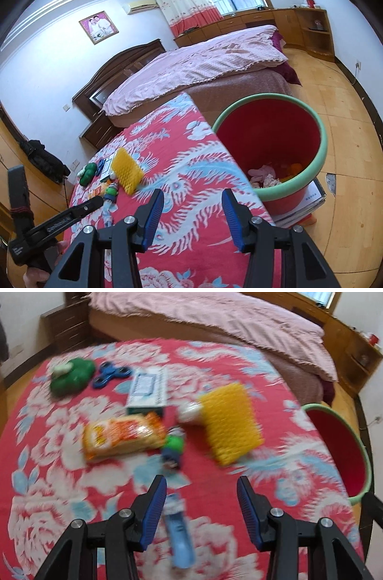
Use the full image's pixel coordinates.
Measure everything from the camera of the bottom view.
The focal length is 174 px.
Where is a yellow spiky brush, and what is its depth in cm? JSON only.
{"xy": [231, 420], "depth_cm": 19.0}
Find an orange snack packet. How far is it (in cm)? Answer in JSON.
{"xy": [121, 438], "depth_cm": 16.9}
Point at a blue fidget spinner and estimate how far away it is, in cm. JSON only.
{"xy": [109, 374], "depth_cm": 24.7}
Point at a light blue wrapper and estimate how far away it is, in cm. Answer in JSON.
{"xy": [179, 536], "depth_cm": 13.5}
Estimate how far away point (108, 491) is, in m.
0.153
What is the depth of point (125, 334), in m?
0.998
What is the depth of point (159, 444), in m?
0.189
